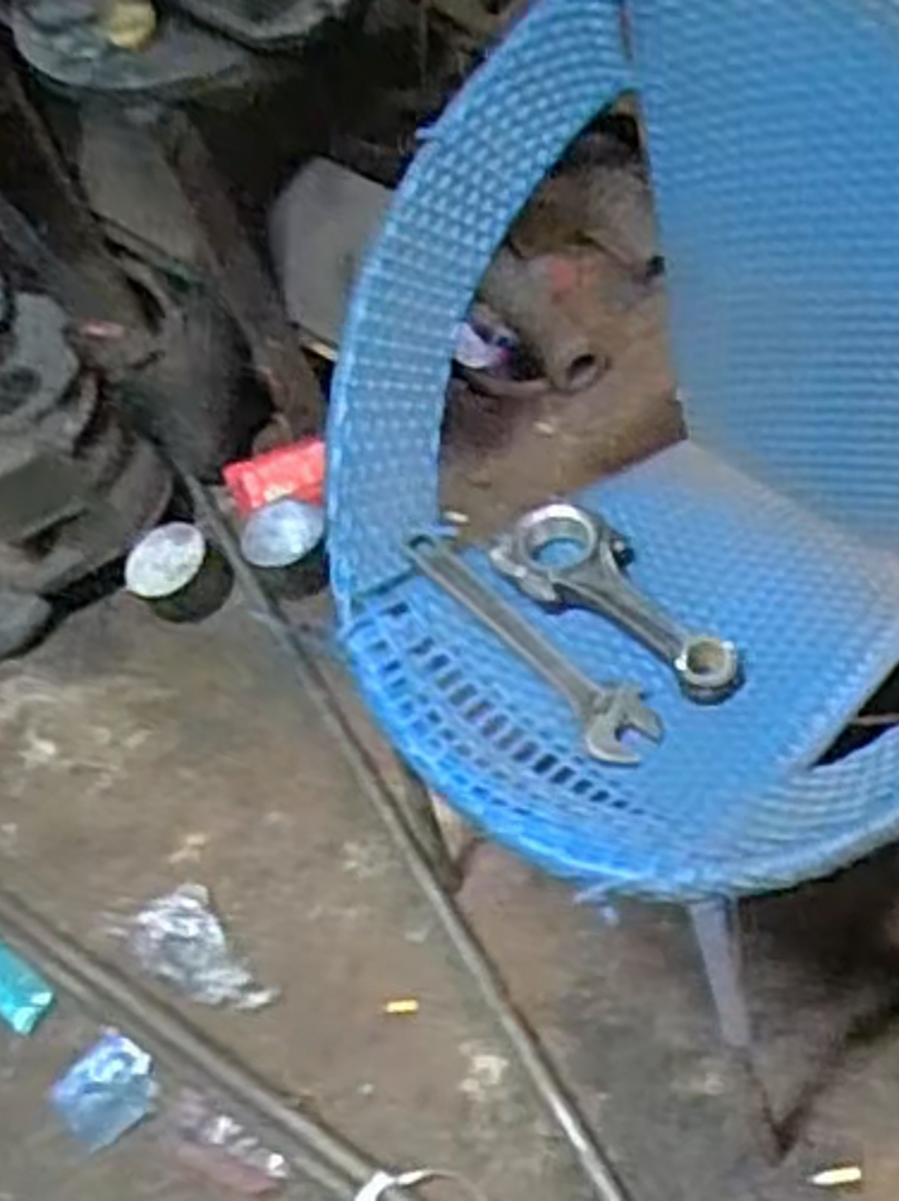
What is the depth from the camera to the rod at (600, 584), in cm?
123.6
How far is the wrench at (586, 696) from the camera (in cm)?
123.0
